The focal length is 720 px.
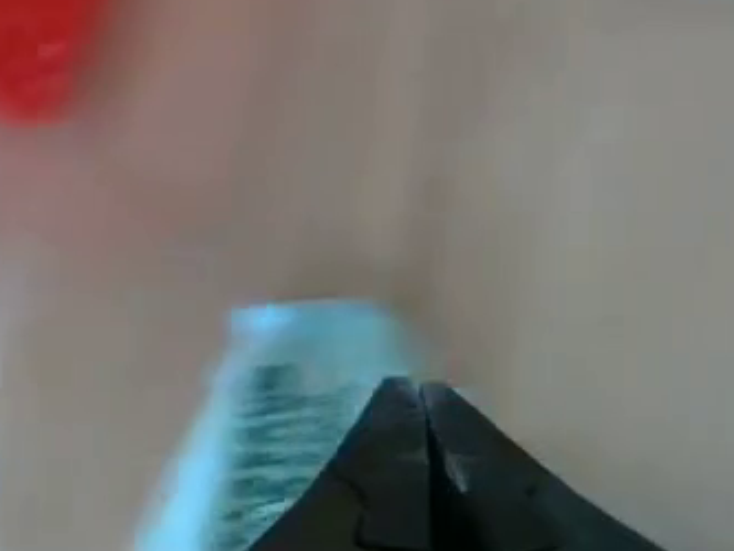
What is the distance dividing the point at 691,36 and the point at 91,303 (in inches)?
4.79

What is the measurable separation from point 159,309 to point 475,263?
2.24 inches

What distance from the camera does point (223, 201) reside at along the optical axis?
13.1 centimetres

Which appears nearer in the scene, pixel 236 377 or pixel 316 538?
pixel 316 538

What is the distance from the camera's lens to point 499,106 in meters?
0.134

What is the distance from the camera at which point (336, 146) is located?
13.3 centimetres

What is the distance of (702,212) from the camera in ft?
0.422

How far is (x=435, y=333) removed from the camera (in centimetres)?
12.5

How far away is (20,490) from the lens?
12.1 cm

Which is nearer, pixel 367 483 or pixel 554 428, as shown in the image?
pixel 367 483

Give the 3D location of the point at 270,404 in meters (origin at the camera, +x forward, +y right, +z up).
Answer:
(0.120, -0.016, -0.022)

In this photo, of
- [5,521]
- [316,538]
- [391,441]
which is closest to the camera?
[316,538]

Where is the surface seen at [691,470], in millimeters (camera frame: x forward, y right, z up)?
(120, 55, -33)

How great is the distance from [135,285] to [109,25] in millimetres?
52

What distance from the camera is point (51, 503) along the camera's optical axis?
0.121 m

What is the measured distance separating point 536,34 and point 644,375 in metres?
0.066

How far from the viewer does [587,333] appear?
0.409 ft

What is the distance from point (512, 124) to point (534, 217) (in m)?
0.018

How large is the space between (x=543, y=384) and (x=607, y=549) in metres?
0.064

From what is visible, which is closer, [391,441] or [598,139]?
[391,441]

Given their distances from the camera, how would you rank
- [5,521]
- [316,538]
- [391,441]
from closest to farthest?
[316,538], [391,441], [5,521]

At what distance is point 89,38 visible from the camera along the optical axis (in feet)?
0.451

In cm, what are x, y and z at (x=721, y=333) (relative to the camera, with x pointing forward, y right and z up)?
(12.4, 6.2, -1.0)
